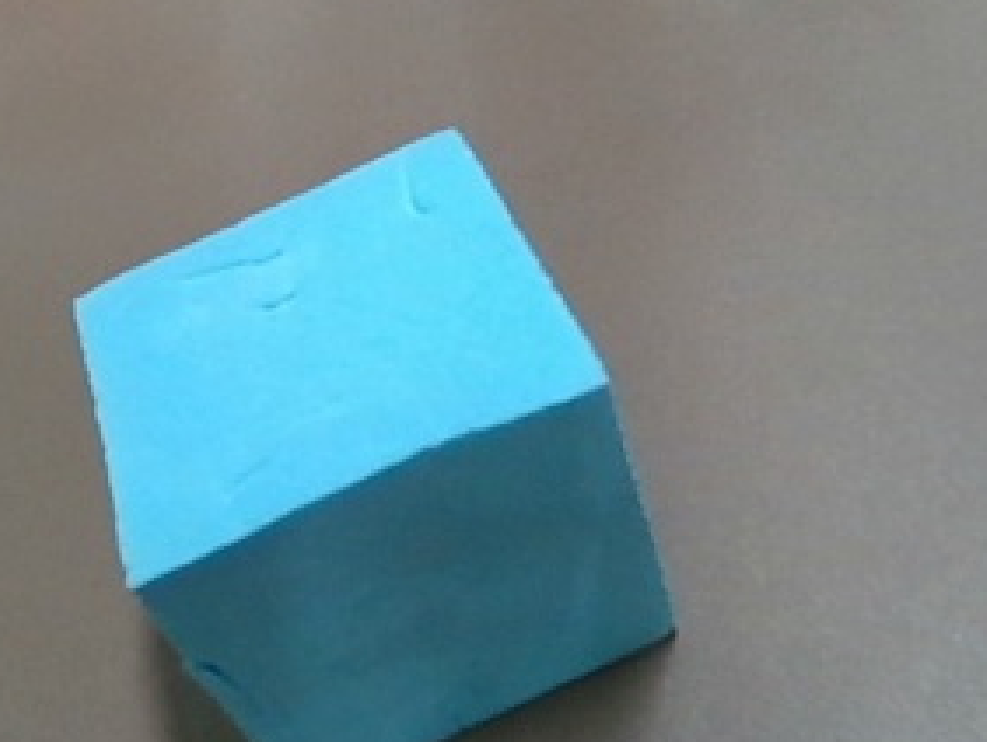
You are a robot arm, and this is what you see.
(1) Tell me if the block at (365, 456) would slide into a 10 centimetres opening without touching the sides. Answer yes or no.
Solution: Yes
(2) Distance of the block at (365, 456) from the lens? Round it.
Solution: I'd estimate 0.17 metres.
